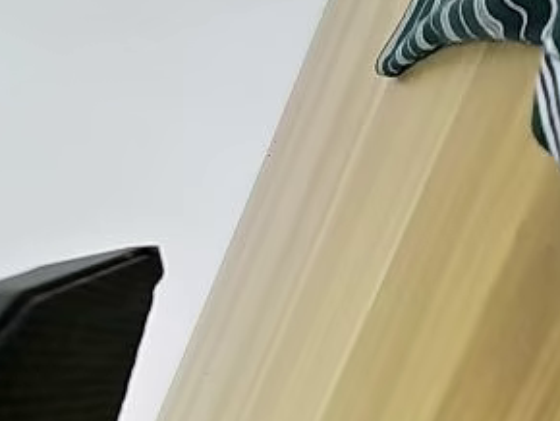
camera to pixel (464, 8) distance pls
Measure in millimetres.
232 millimetres
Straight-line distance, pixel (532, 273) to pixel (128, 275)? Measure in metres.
0.117 metres
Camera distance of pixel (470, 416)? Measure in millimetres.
168 millimetres
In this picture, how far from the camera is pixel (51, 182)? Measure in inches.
23.1 inches
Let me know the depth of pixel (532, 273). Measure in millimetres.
160 millimetres
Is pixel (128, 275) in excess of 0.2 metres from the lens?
no
